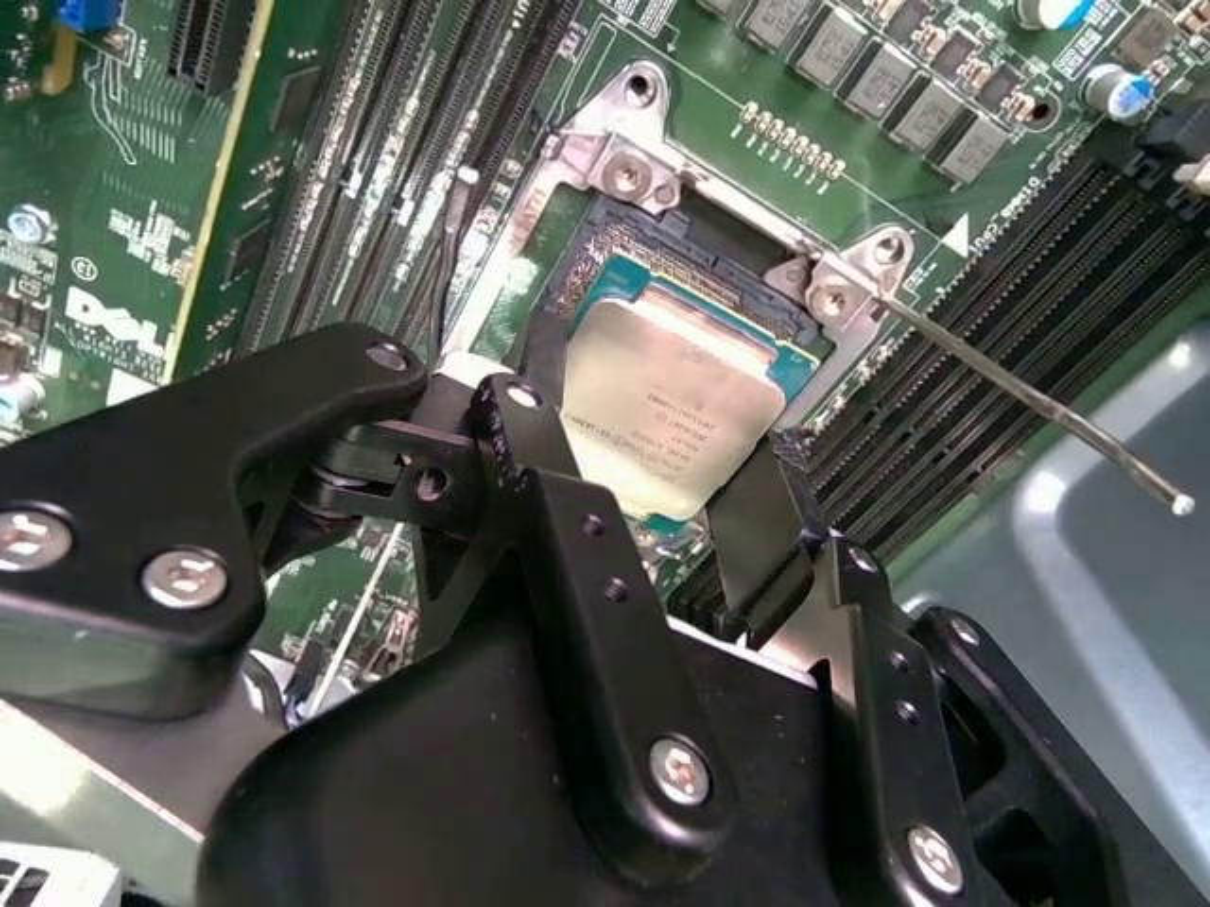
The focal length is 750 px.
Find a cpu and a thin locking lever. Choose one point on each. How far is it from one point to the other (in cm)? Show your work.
Cpu: at (666, 405), depth ≈ 14.4 cm
Thin locking lever: at (1021, 388), depth ≈ 10.6 cm
Offset across the image ≈ 4.7 cm
Depth offset = 14.4 - 10.6 = 3.8 cm
Straight-line distance = √(offset across the image² + depth offset²) = √(4.7² + 3.8²) = 6.0 cm
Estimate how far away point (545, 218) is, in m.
0.143
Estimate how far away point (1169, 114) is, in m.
0.118
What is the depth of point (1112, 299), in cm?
14.3
